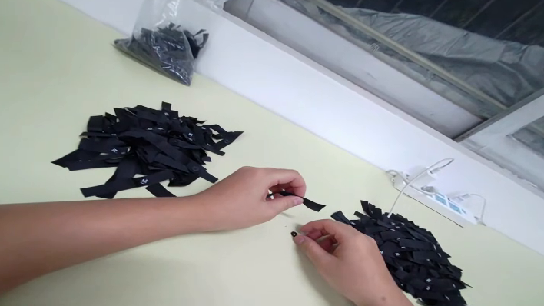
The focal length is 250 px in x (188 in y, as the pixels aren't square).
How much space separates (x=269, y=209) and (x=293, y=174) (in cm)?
5.7

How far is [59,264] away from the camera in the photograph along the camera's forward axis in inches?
6.11

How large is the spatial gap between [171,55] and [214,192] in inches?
17.15

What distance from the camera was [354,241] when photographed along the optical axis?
0.25 meters

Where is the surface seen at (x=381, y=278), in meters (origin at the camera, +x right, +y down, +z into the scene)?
(0.107, 0.162, 0.214)

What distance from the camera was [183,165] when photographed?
0.32 m

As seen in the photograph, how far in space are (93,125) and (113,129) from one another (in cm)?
2.1

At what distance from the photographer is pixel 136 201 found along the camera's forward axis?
0.19 metres

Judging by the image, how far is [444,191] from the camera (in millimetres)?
616

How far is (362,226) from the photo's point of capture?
376 mm

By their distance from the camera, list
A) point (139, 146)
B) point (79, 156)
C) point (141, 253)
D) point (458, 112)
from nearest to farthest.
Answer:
point (141, 253), point (79, 156), point (139, 146), point (458, 112)

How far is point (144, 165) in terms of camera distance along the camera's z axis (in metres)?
0.29

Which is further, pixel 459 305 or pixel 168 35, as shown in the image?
pixel 168 35

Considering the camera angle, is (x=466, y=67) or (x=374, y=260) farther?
(x=466, y=67)

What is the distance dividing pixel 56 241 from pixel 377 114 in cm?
60.4

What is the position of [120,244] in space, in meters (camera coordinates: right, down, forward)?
(-0.117, 0.093, 0.172)

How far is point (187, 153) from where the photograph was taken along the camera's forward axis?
0.34m

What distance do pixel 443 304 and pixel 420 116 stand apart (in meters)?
0.55

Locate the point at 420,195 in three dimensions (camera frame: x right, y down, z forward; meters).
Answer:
(0.344, 0.130, 0.558)

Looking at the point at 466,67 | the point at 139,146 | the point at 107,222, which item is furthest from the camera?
the point at 466,67

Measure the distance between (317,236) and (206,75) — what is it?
518mm

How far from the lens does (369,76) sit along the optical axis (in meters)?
0.66

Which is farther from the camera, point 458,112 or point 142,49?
point 458,112
